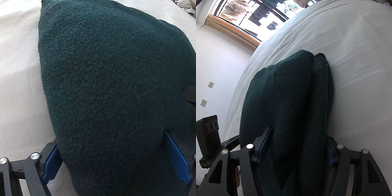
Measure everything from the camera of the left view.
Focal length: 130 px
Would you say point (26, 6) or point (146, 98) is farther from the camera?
Point (26, 6).
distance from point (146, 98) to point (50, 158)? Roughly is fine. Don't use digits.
Eight centimetres.
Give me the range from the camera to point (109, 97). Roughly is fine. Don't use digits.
Eight centimetres.
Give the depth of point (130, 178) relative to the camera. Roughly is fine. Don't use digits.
Eight centimetres.
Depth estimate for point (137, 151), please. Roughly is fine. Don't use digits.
Eight centimetres.
